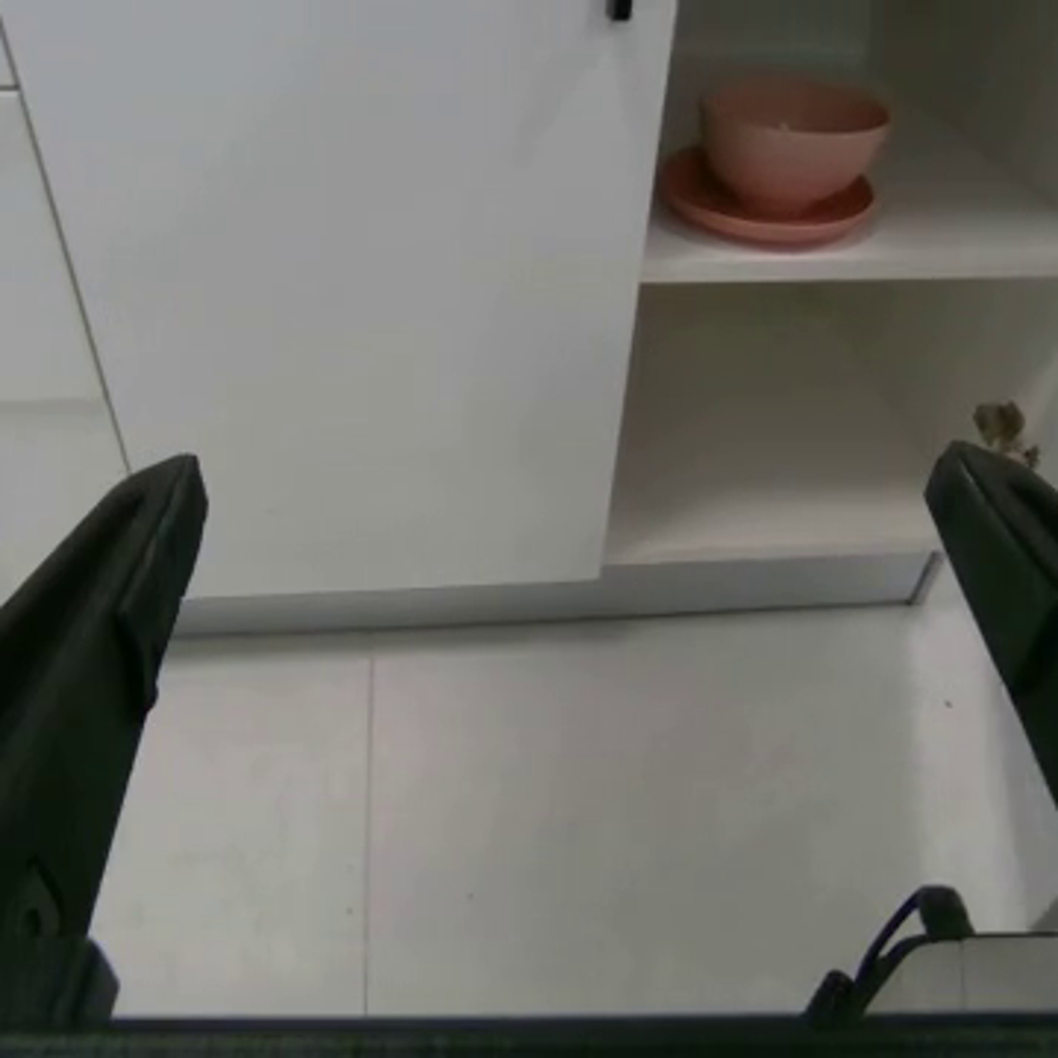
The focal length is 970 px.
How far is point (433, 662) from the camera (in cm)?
92.5
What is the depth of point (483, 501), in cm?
79.8
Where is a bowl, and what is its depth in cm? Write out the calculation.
Location: (818, 160)
Endpoints: (706, 146), (880, 146)
Span in the image = 880 - 706 = 174 px
Actual span: about 12.8 cm
Depth = focal length * actual span / span in the image = 970 * 12.8 / 174 = 71.4 cm
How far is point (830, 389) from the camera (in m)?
1.051
